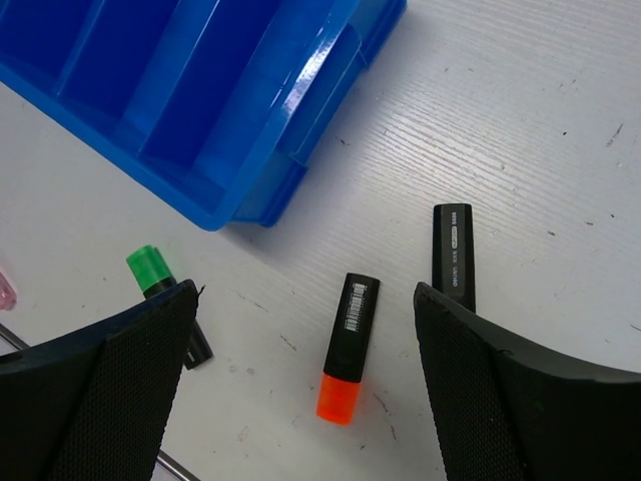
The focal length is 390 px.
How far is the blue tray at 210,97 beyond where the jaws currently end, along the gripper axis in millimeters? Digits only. 181
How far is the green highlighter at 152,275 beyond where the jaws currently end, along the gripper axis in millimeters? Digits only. 97
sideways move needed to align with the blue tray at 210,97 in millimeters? left: 75
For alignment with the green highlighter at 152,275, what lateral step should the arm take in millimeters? left: 129
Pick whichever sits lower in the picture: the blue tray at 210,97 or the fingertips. the fingertips
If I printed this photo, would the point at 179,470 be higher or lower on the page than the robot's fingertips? lower
